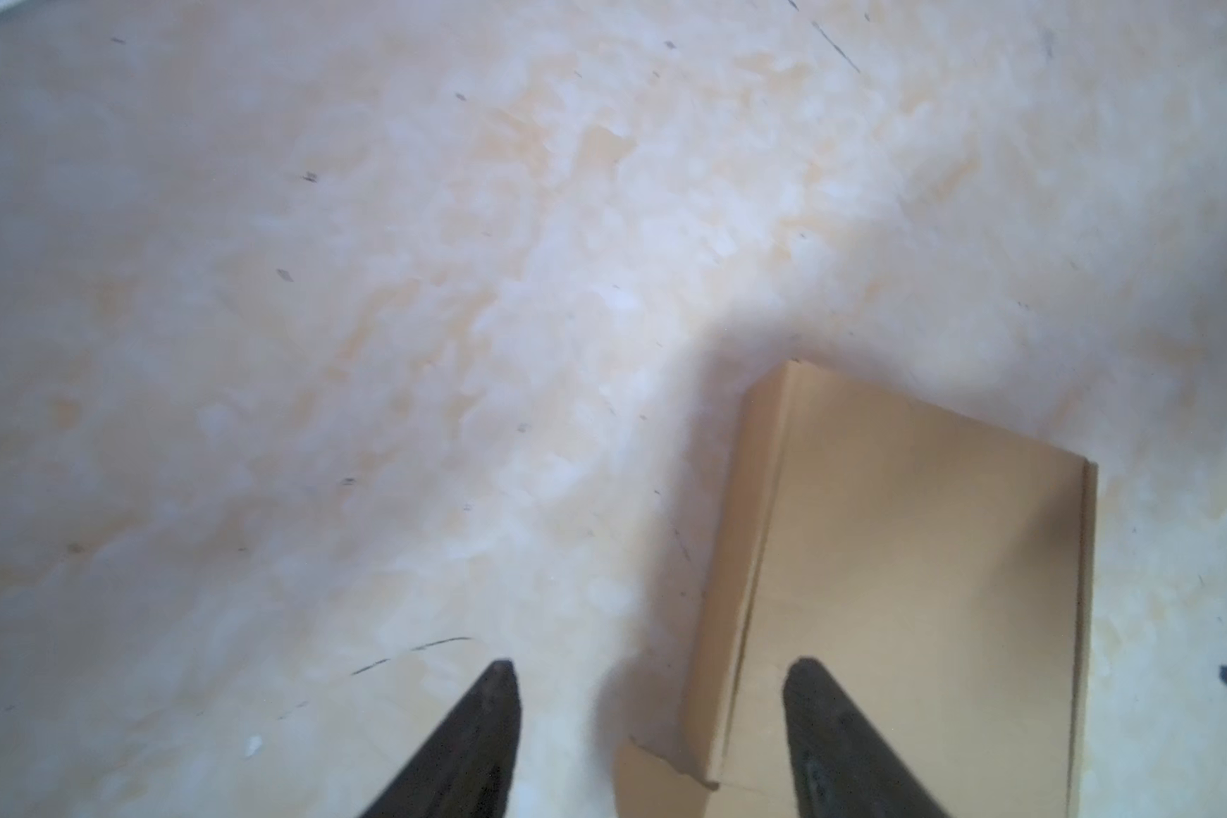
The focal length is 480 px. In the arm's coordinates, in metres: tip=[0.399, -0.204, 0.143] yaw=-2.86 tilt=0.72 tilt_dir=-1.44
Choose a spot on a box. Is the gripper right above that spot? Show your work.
Box: pixel (913, 571)
Spot straight below the gripper: (610, 608)
Error right in the picture ≈ 0.118 m
Error up in the picture ≈ 0.017 m
Picture right, in the arm's axes = (cos(yaw), sin(yaw)) = (cos(-2.86), sin(-2.86)) = (-0.961, -0.278)
Picture up, in the arm's axes = (-sin(yaw), cos(yaw)) = (0.278, -0.961)
Move = error right × picture right + error up × picture up = 0.118 × (-0.961, -0.278) + 0.017 × (0.278, -0.961) = (-0.109, -0.049) m
Goal = tip + move = (0.399, -0.204) + (-0.109, -0.049) = (0.290, -0.253) m
Distance to move = √((-0.109)² + (-0.049)²) = 0.120 m
Lined up (within 0.02 m)? 0.120 ≥ 0.02, so no
